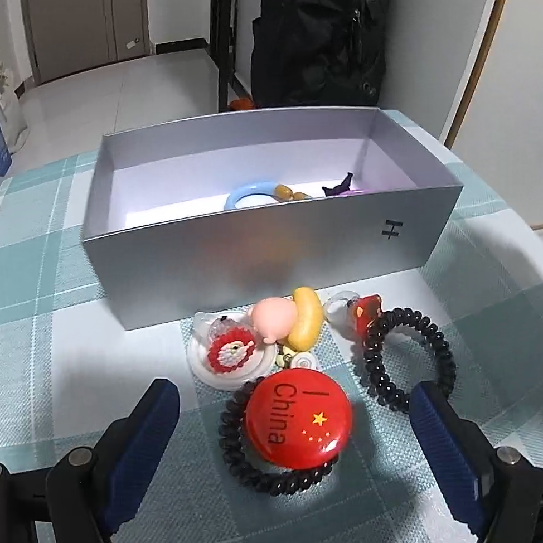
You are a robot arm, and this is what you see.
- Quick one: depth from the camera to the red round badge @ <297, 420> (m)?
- That's 0.129 meters.
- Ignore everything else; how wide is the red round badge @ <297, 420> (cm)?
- roughly 4.2 centimeters
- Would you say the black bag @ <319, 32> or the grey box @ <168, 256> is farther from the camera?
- The black bag is the farther one.
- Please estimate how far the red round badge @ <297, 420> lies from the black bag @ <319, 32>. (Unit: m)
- approx 0.481 meters
